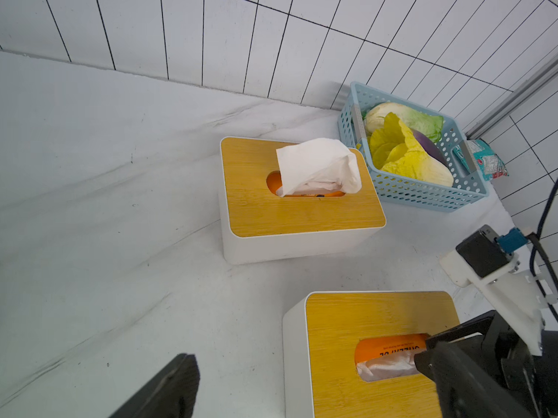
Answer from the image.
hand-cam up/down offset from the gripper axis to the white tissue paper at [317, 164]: up by 1.9 centimetres
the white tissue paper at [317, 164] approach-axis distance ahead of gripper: 20.4 centimetres
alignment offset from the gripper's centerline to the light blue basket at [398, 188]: right by 17.5 centimetres, down by 6.6 centimetres
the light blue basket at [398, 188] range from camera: 45.0 centimetres
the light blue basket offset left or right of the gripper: right by 17.5 centimetres
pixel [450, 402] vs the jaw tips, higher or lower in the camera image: lower
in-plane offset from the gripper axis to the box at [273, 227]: left by 3.1 centimetres, down by 4.1 centimetres
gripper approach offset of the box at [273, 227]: 17.9 centimetres
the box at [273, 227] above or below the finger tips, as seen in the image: above
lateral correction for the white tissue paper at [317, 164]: right
